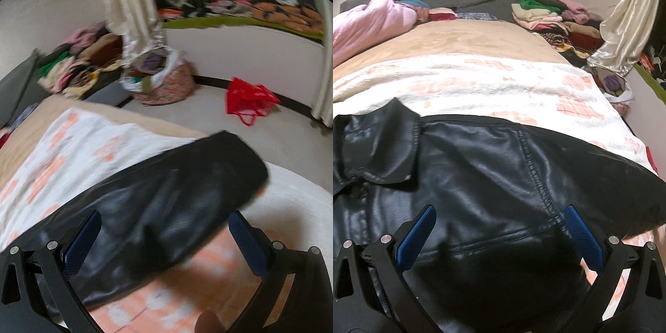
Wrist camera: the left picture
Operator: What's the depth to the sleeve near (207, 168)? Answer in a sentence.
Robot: The distance from the camera to the sleeve near (207, 168) is 19.2 centimeters.
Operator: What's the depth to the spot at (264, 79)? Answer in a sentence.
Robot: The distance from the camera to the spot at (264, 79) is 90.7 centimeters.
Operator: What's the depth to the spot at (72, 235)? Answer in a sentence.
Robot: The distance from the camera to the spot at (72, 235) is 7.3 centimeters.
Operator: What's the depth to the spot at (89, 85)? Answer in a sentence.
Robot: The distance from the camera to the spot at (89, 85) is 108.5 centimeters.
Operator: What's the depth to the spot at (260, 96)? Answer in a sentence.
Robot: The distance from the camera to the spot at (260, 96) is 87.3 centimeters.
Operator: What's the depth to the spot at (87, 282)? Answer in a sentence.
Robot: The distance from the camera to the spot at (87, 282) is 13.0 centimeters.
